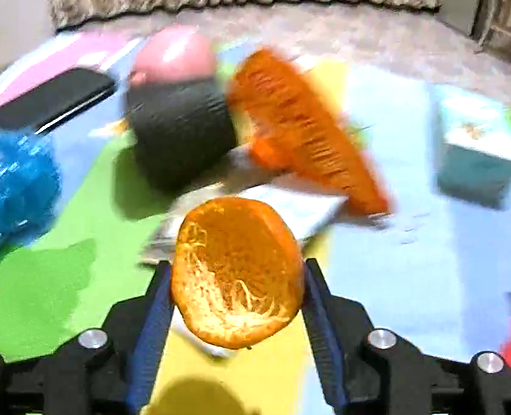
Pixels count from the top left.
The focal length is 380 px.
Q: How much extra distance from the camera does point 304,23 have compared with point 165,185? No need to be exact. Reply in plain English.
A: Point 304,23 is more remote from the camera than point 165,185 by 171 cm.
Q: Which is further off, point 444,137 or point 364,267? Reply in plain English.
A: Of point 444,137 and point 364,267, the more distant from the viewpoint is point 444,137.
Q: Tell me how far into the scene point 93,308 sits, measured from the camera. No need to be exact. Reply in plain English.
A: The image puts point 93,308 at a depth of 20 cm.
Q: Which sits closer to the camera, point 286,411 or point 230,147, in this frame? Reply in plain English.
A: Point 286,411 and point 230,147 differ in depth, and the closer of them is point 286,411.
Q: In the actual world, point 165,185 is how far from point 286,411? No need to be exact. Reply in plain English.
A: Between point 165,185 and point 286,411, the distance is 17 cm.
